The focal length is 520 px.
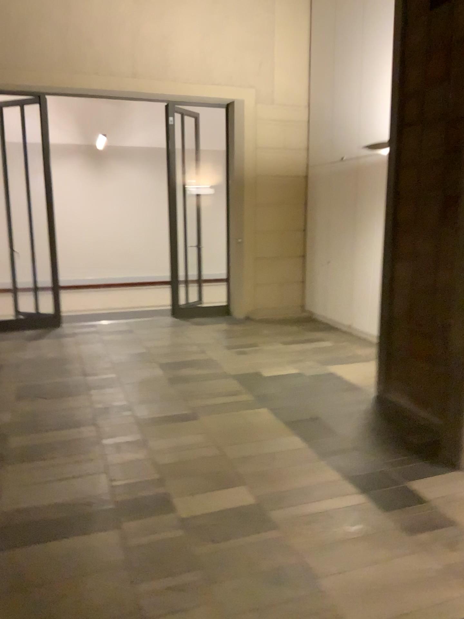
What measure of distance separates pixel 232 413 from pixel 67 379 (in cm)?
174

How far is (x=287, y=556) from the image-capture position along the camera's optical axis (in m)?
2.39

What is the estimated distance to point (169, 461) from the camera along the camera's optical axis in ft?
10.8

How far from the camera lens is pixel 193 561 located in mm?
2363

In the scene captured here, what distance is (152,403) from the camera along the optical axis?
4277 millimetres

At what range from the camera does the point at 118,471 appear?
10.4 ft

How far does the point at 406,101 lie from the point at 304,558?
3317 mm

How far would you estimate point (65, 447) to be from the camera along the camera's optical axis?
11.5 feet

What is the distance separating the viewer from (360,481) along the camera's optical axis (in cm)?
306

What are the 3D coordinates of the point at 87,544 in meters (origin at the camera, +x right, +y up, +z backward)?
(-0.69, -1.15, -2.48)

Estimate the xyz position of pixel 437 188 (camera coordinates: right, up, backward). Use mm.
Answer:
(1465, 809, -3680)

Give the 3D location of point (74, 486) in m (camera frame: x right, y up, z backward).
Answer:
(-0.91, -1.07, -3.02)

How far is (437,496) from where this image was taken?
9.52ft

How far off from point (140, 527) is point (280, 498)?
0.78 m

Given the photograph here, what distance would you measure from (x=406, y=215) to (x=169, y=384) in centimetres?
249

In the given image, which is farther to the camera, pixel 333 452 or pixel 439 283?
pixel 439 283

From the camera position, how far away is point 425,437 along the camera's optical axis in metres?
3.62

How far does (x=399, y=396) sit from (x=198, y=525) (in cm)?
226

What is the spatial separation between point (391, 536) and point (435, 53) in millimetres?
3172
